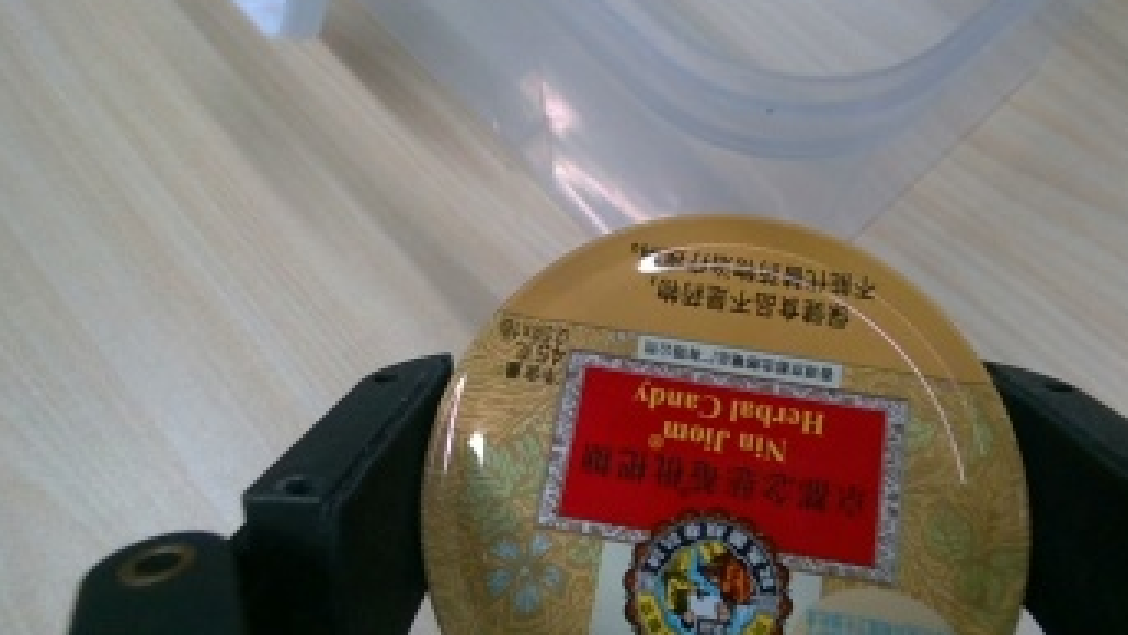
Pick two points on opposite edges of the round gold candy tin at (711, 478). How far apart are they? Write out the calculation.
True span: about 6.3 cm
Edge pixels: (429, 478), (1021, 478)
Span in the image = 1021 - 429 = 592 px
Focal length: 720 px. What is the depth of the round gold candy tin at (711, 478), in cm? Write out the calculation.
Distance = focal length * true span / span in the image = 720 * 6.3 / 592 = 7.7 cm
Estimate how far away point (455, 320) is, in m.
0.206
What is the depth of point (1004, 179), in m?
0.229
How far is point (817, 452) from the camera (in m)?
0.075
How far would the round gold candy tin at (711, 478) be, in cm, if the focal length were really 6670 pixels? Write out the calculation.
Distance = focal length * true span / span in the image = 6670 * 6.3 / 592 = 71.0 cm
